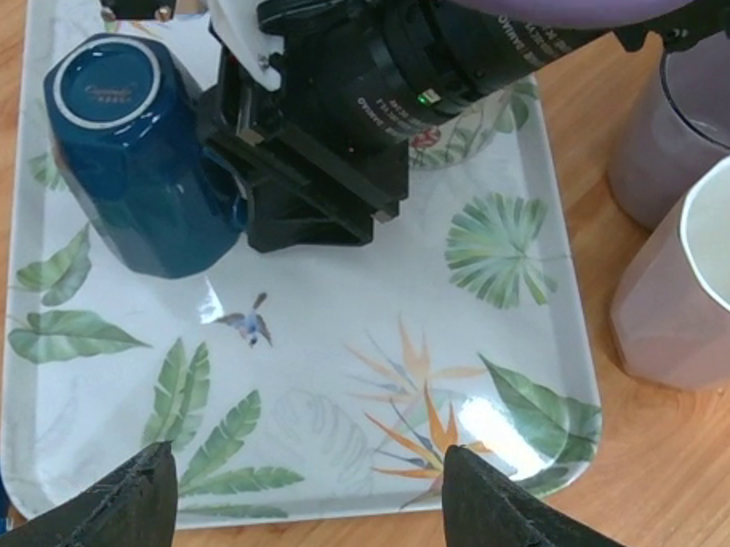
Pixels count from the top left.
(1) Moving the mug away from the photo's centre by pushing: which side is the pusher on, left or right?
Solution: right
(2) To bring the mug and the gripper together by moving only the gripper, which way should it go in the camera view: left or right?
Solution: left
